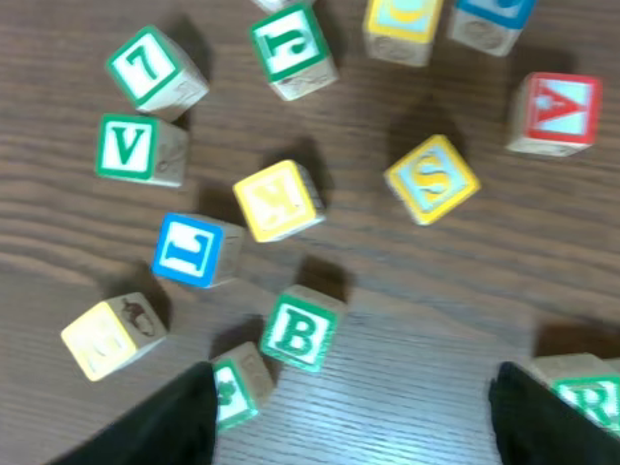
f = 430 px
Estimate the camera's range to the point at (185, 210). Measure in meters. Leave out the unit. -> 0.243
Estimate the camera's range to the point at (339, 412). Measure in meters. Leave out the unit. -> 0.227
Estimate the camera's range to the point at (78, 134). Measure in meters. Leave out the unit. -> 0.256
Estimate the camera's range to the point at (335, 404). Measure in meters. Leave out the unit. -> 0.227
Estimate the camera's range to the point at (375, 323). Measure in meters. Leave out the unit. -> 0.222
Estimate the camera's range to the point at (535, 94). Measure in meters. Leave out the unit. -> 0.176
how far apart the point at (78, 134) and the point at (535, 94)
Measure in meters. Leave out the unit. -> 0.240
